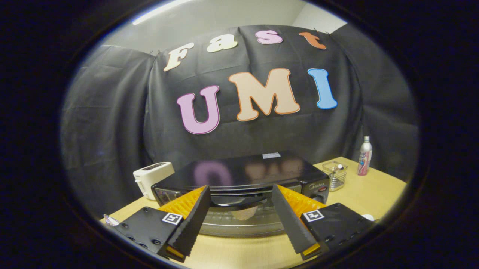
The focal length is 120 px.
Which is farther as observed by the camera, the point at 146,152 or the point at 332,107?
the point at 146,152

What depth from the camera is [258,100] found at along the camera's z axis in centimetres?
61.1

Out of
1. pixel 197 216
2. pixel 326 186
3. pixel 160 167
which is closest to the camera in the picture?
pixel 197 216

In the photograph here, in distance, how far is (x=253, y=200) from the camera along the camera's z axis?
0.15 metres

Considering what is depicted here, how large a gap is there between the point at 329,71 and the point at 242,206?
95.0cm

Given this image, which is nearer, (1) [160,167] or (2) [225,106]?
(1) [160,167]

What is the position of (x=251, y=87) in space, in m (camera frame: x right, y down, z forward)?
(0.051, -0.317, 0.603)

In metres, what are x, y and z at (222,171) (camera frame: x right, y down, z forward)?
(-0.043, 0.081, 0.261)

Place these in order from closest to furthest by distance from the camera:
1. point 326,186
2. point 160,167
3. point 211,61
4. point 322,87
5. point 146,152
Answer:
1. point 326,186
2. point 160,167
3. point 322,87
4. point 211,61
5. point 146,152

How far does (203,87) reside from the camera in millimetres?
645

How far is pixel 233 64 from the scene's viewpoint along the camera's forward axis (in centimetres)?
60.7

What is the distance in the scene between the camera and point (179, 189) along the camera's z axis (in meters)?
0.18

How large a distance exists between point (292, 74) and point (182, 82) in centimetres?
69.7

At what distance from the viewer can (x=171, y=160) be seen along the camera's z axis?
2.391 ft

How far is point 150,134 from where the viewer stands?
0.71 m

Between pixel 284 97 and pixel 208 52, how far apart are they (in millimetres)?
647

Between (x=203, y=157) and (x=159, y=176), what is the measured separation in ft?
1.01

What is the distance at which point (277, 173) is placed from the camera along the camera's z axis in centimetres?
20.1

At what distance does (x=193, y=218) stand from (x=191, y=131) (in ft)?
2.23

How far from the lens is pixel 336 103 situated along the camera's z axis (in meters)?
0.56

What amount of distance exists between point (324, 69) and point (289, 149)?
664mm

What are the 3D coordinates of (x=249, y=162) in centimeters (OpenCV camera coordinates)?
(1.8, 6.6, 30.2)

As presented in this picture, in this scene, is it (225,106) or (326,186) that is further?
(225,106)
